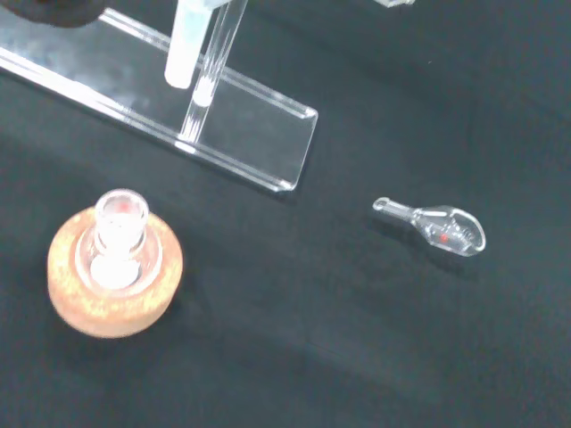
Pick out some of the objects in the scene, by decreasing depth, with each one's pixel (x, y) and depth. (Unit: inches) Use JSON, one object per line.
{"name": "small pear-shaped glass flask", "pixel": [449, 228], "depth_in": 18.9}
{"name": "clear acrylic rack", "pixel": [113, 66], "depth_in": 17.6}
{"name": "small pear-shaped glass flask", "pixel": [114, 267], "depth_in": 12.6}
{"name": "round glass flask", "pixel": [119, 255], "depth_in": 12.3}

